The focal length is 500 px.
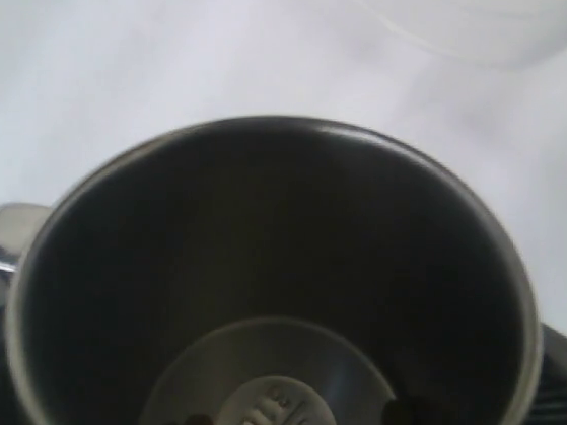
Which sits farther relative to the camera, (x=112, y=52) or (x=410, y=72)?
(x=112, y=52)

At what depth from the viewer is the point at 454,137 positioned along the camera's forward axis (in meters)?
0.384

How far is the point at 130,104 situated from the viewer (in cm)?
42.0

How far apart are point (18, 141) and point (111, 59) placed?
0.106m

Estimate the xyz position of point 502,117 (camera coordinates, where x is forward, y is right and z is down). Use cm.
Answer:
(37.9, 16.5, -7.2)

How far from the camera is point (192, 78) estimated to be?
415mm

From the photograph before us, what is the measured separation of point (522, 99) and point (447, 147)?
0.064 metres

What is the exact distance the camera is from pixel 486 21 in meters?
0.382

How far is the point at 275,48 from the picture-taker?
40.8cm

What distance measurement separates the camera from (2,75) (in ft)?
1.416

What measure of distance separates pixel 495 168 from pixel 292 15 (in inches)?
7.92

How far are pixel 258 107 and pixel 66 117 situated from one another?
0.166 meters

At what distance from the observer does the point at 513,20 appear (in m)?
0.378

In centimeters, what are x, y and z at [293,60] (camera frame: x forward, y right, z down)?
(40.6, 0.8, -12.5)

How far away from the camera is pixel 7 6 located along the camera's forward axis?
43.5 cm

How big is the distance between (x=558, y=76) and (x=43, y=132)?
1.359ft

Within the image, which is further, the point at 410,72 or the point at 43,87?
the point at 43,87

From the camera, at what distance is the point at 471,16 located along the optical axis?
0.383m

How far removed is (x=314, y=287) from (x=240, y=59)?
13.03 inches

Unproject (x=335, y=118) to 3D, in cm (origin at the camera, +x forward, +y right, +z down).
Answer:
(39.9, 4.2, -7.6)
